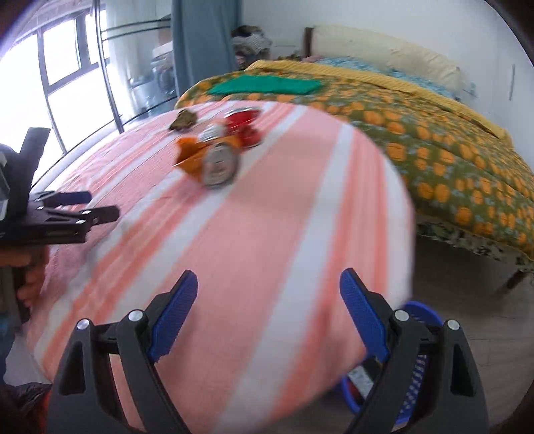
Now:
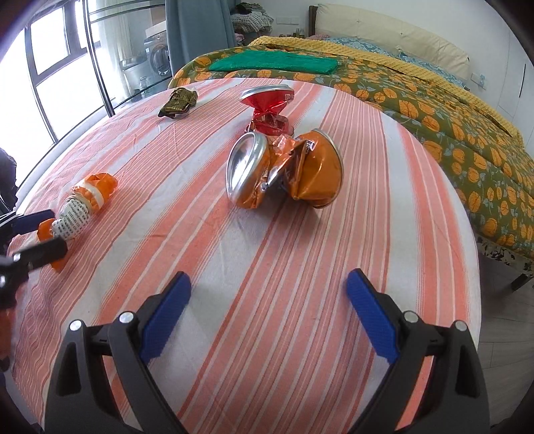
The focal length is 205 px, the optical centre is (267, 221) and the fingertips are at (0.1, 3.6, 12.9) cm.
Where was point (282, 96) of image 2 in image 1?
[251, 115]
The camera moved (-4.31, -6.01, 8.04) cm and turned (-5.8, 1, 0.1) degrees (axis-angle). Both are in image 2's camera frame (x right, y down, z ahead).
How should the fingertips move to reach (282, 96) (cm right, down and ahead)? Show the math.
Match in image 1: (251, 115)
Lens distortion: too large to triangulate
Depth ≈ 17.0 cm
Right of the camera ≈ 1.4 cm
Down from the camera ≈ -11.9 cm
From the fingertips = (right, down, depth) - fingertips = (1.4, -11.9, 17.0) - (0.1, 3.6, 12.9) = (1.3, -15.5, 4.1) cm
Between the fingers? no
